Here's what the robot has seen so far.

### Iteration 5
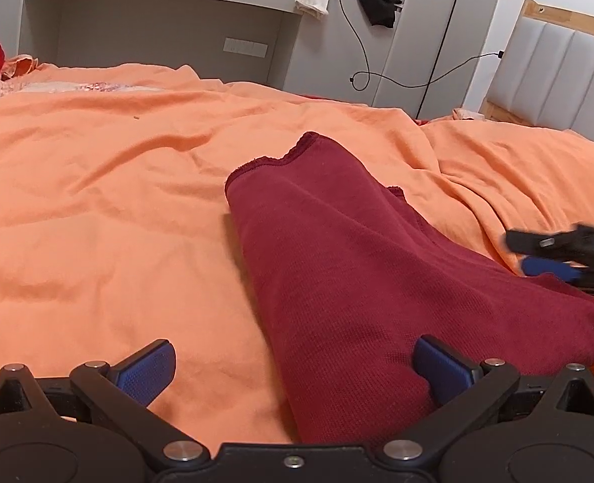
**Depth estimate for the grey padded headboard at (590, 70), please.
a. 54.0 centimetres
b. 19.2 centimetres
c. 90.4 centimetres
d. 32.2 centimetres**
c

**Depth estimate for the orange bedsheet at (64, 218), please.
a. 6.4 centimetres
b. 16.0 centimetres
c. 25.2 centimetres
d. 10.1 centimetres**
c


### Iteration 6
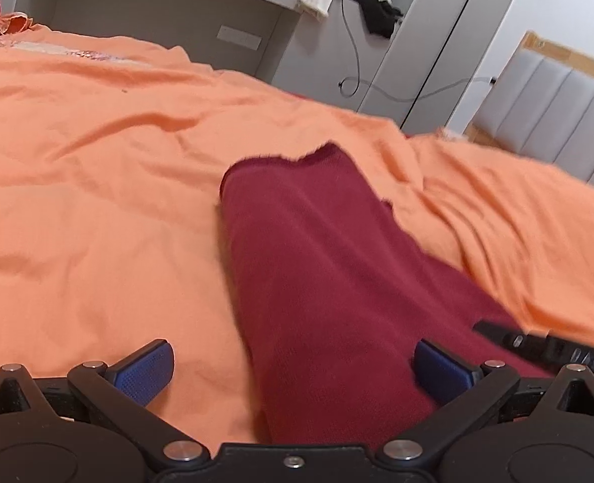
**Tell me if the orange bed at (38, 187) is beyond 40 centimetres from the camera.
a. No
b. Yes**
a

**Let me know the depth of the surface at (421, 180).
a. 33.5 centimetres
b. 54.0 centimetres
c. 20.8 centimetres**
b

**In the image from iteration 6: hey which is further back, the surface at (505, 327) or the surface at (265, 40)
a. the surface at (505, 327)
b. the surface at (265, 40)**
b

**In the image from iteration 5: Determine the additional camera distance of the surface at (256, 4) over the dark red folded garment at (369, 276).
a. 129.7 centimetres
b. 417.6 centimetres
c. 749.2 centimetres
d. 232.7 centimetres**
a

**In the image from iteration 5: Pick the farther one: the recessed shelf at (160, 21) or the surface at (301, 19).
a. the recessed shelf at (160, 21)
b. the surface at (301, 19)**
a

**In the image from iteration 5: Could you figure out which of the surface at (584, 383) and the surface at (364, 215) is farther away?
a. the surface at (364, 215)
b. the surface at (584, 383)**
a

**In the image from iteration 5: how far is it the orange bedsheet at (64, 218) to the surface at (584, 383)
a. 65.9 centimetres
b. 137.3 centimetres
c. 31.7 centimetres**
c

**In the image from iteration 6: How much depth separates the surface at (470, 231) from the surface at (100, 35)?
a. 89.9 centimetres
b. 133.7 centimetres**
b

